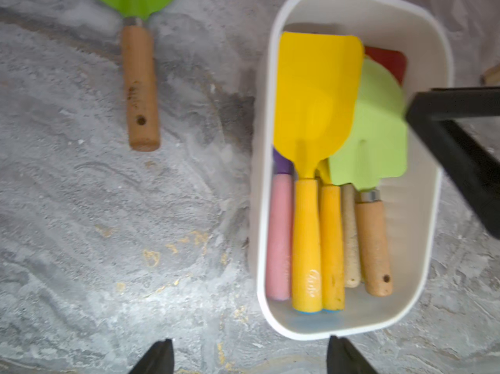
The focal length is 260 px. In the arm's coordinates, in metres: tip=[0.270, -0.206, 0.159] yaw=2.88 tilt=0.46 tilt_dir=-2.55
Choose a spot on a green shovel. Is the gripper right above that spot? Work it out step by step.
Green shovel: at (139, 83)
Going straight down, the gripper lands at: (200, 240)
Gap right in the picture ≈ -0.042 m
Gap up in the picture ≈ 0.114 m
Picture right, in the arm's axes = (cos(yaw), sin(yaw)) = (cos(2.88), sin(2.88)) = (-0.966, 0.259)
Picture up, in the arm's axes = (-sin(yaw), cos(yaw)) = (-0.259, -0.966)
Move = gap right · picture right + gap up · picture up = -0.042 · (-0.966, 0.259) + 0.114 · (-0.259, -0.966) = (0.011, -0.121) m
Target = tip + move = (0.270, -0.206) + (0.011, -0.121) = (0.281, -0.327) m
Distance to move = √(0.011² + (-0.121)²) = 0.121 m
Lined up (within 0.02 m)? 0.121 ≥ 0.02, so no
